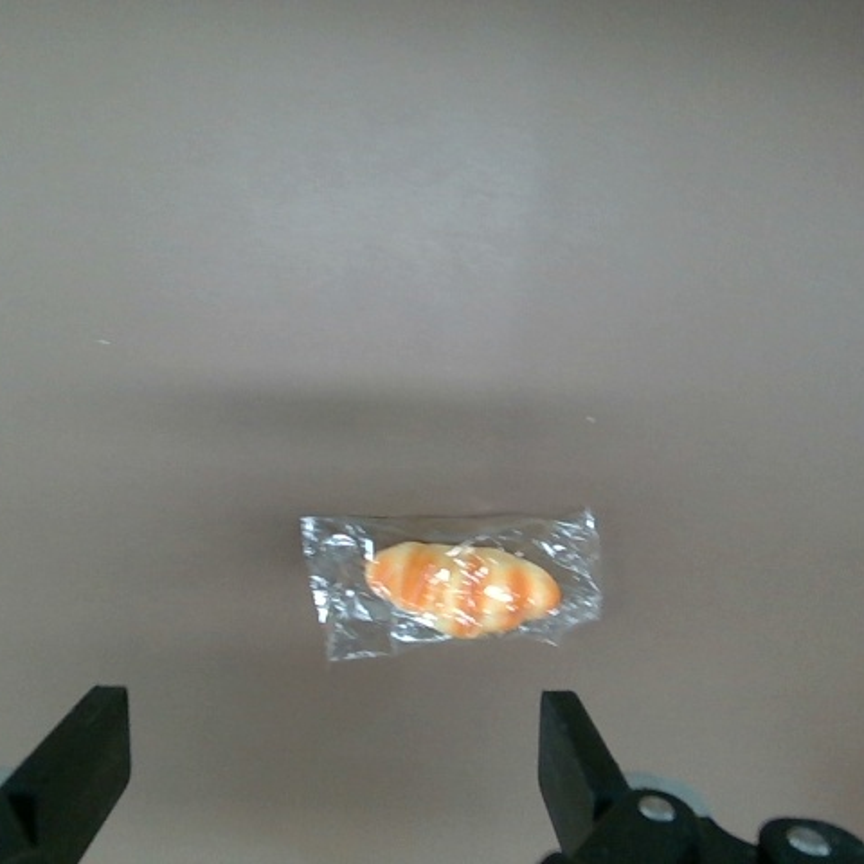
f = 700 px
**Question:** What's the forward offset of the wrapped roll at pixel (458, 587) from the fingertips along the tool axis? I need it in mm. Format: JSON
**Answer:** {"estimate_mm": 284}

**Question:** How far does the wrapped roll at pixel (458, 587) sit to either side of the jaws? I need it in mm. Format: JSON Positive means right.
**Answer:** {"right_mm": 64}

